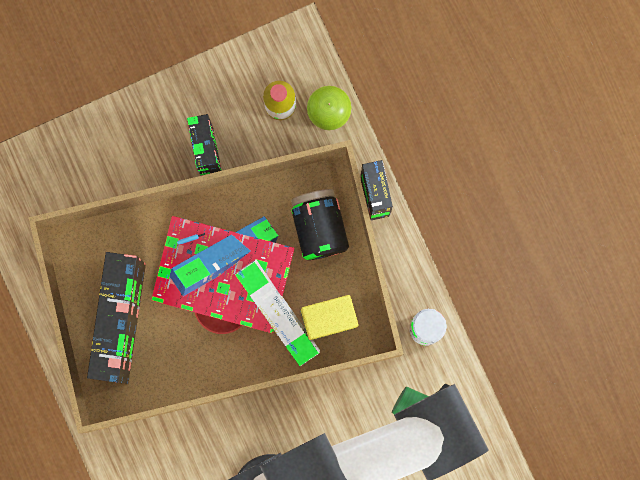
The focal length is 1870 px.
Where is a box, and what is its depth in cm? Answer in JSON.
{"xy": [277, 312], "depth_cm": 339.4}
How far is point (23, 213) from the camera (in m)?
3.503
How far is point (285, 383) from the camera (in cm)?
340.0
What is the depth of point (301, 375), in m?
3.354
